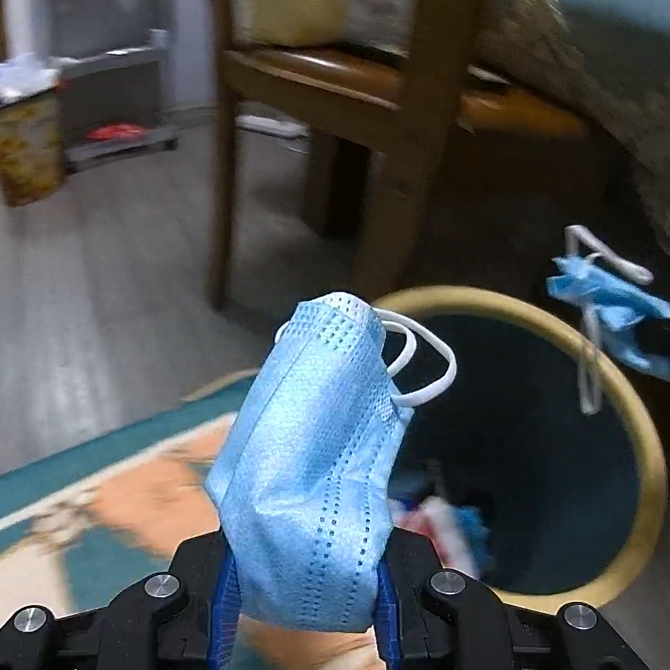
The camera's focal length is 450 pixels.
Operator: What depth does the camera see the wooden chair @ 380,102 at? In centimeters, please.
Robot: 26.9
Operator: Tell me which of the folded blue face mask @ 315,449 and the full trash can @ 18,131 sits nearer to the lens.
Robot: folded blue face mask
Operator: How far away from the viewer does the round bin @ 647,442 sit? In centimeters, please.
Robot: 26.0
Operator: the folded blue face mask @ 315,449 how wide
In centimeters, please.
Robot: 4.3
